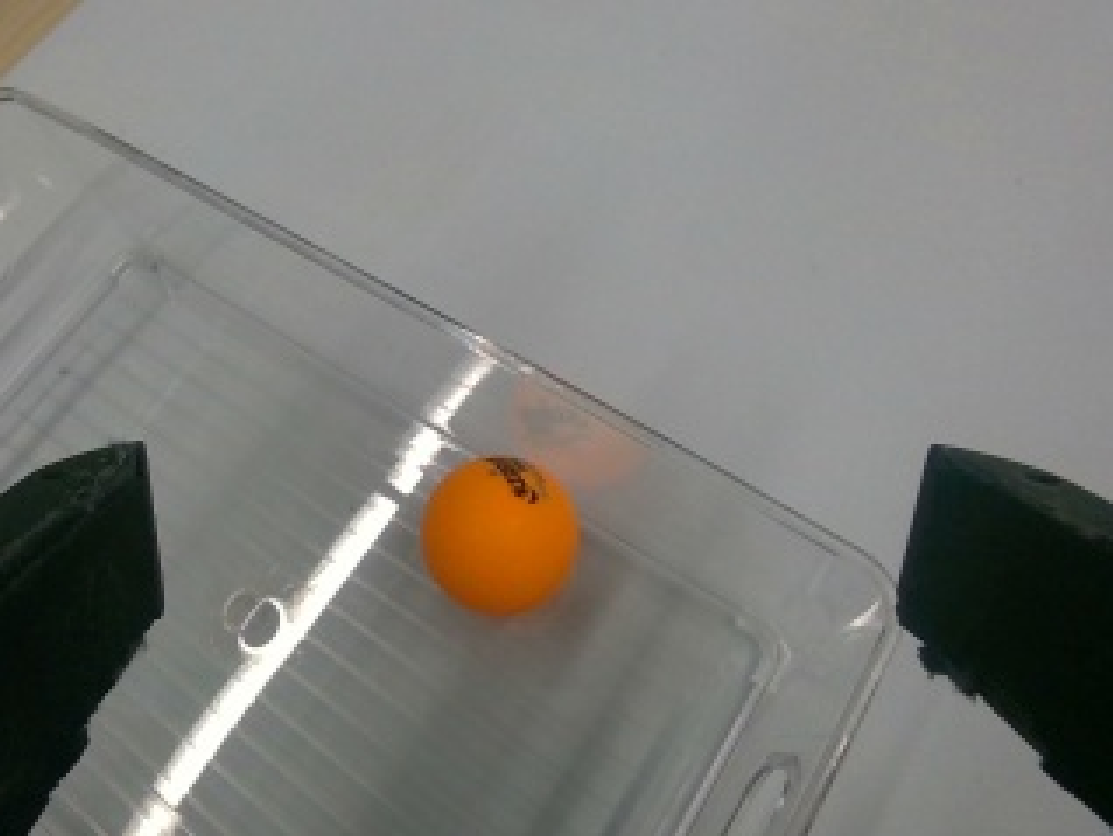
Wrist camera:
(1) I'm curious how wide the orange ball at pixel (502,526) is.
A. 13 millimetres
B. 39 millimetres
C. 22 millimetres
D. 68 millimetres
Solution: B.
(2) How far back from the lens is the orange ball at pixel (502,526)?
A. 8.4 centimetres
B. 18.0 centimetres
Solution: B.
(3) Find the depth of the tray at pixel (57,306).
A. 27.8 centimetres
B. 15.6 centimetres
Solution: A.
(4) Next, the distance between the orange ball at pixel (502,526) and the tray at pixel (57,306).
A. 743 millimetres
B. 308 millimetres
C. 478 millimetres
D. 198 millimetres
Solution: D.
